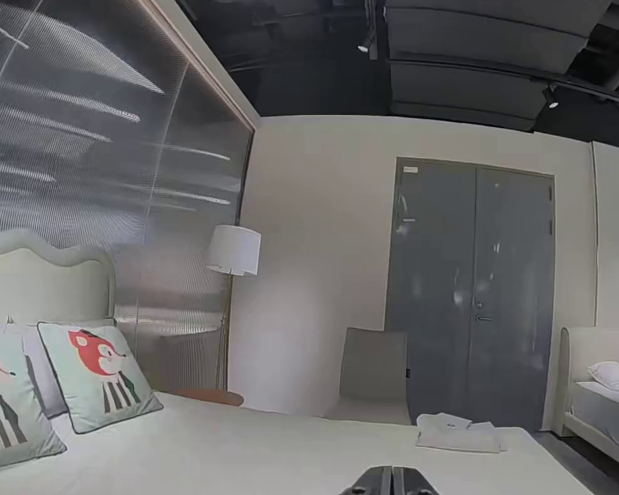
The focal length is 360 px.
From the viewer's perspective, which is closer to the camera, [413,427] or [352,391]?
[413,427]

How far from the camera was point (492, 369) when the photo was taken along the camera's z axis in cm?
254.1

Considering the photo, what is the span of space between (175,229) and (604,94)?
131.56 inches

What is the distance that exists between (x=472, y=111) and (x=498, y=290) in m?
1.631

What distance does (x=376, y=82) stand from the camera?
129.67 inches

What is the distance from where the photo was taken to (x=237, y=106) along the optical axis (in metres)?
3.093

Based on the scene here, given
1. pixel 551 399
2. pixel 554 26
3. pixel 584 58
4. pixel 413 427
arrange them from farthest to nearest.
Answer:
pixel 584 58 > pixel 551 399 > pixel 554 26 > pixel 413 427

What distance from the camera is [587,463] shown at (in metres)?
1.542

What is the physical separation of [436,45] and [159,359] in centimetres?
279.7

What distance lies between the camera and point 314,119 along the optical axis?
3.366 m

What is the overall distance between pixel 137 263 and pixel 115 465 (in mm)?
1461

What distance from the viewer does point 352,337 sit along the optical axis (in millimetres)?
2055

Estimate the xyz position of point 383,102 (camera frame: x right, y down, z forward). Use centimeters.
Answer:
(63.4, -140.1, 323.4)

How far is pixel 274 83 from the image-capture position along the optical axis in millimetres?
3586

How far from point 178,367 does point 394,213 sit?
82.60 inches

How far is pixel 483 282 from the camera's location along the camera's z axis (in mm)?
2702

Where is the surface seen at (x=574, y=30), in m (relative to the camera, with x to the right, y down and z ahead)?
(1.510, -1.501, 1.591)

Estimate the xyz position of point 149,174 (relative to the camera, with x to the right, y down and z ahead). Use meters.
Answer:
(-1.006, -0.476, 2.121)

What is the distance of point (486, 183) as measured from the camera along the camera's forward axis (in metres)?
2.861

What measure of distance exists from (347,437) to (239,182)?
105.28 inches

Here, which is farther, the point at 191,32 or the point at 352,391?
the point at 191,32

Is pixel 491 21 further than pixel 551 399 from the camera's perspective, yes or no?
No

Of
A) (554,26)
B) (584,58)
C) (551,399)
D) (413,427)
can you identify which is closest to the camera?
(413,427)
